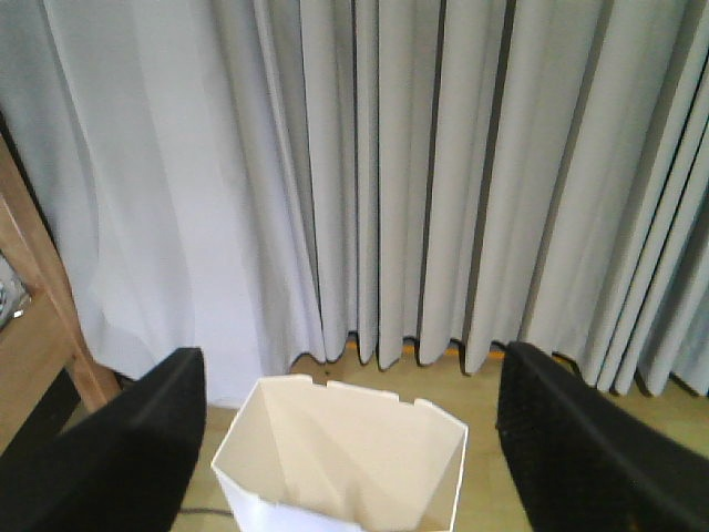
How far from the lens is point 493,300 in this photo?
1234mm

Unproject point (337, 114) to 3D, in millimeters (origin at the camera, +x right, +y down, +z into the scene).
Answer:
(-34, -250, 1020)

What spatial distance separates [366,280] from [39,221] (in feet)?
2.186

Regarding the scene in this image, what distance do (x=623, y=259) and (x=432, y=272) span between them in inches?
14.94

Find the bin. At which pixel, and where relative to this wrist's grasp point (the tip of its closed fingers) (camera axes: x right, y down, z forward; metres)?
(345, 454), offset (-0.017, 0.300, 0.763)

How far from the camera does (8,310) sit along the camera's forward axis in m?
1.024

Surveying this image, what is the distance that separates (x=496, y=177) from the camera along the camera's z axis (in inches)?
41.11

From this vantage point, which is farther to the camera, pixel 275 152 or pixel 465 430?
pixel 275 152

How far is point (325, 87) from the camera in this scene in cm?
97.9

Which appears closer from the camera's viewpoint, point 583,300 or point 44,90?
point 44,90

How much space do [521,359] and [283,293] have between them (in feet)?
3.775

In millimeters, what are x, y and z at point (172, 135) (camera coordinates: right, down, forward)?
(-324, -201, 973)

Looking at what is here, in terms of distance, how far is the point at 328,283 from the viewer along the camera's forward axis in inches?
49.03

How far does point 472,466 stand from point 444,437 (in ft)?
1.605

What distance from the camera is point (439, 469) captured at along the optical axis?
2.692 feet

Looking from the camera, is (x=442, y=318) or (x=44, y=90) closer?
(x=44, y=90)

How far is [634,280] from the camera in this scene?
111.4 cm

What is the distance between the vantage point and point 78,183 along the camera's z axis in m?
1.071
